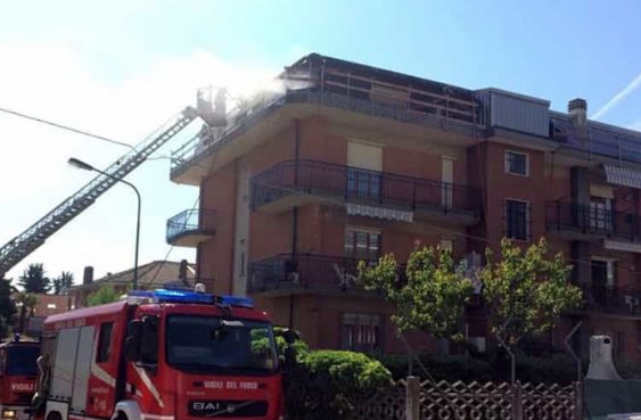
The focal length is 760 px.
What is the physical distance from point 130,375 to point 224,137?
20301mm

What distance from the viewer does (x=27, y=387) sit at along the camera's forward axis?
66.5ft

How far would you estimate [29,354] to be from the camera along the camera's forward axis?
2079 cm

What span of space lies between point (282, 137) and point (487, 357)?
1096 cm

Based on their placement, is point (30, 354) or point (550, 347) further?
point (550, 347)

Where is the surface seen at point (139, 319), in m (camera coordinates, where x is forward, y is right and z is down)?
(11.31, -2.71, 1.64)

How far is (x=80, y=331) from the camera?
44.2ft

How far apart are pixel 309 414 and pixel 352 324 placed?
1351 cm

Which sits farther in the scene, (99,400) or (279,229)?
(279,229)

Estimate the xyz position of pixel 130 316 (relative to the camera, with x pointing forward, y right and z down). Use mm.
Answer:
(11973, -3012, 1695)

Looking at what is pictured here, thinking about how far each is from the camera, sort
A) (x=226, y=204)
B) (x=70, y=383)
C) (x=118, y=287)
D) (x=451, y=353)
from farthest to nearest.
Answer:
(x=118, y=287) → (x=226, y=204) → (x=451, y=353) → (x=70, y=383)

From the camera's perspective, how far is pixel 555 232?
105ft

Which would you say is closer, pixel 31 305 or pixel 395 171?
pixel 395 171

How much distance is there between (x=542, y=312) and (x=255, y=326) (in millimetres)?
12075

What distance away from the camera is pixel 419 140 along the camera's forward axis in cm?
2991

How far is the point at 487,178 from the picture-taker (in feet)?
99.2

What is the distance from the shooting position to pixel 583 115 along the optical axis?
3485cm

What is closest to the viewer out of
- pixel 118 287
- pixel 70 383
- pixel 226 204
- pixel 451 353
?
pixel 70 383

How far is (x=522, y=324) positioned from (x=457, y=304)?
2.42 m

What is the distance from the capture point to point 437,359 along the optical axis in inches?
942

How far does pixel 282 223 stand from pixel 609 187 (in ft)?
52.9

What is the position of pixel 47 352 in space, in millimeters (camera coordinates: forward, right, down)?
(15263, -5546, 2888)

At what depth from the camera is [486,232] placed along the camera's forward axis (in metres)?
29.8
